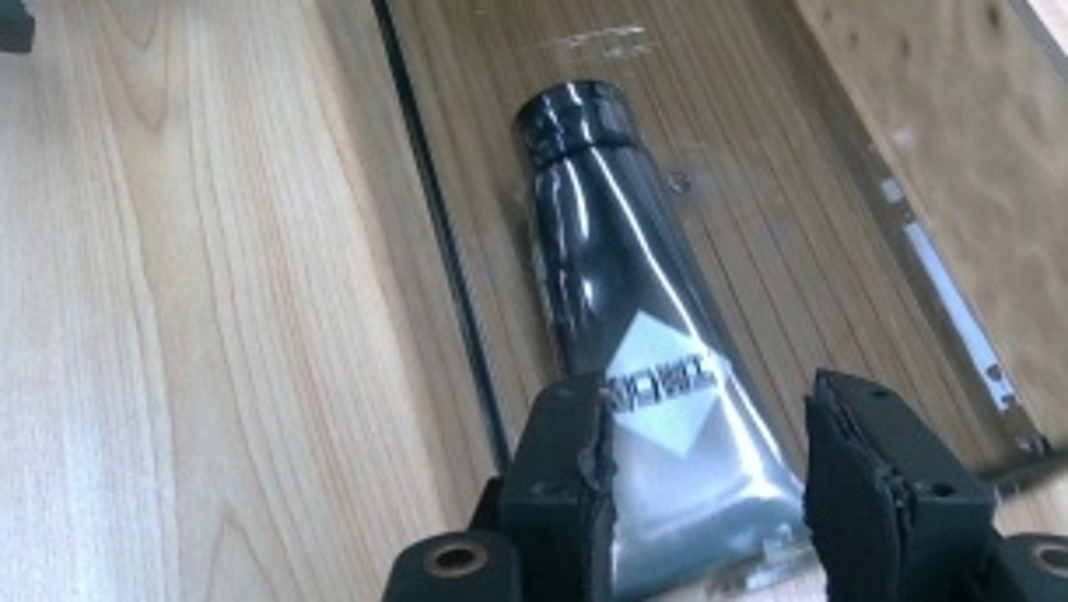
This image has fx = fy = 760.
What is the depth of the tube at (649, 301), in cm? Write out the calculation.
Real size ~ 14.4 cm
Endpoints: (597, 83), (718, 587)
Size in pixels = sqrt((718 - 597)**2 + (587 - 83)**2) = 518 px
Depth = focal length * real size / size in pixels = 760 * 14.4 / 518 = 21.1 cm
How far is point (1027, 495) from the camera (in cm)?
22.0
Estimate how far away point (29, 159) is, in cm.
24.8
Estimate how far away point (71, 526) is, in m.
0.203
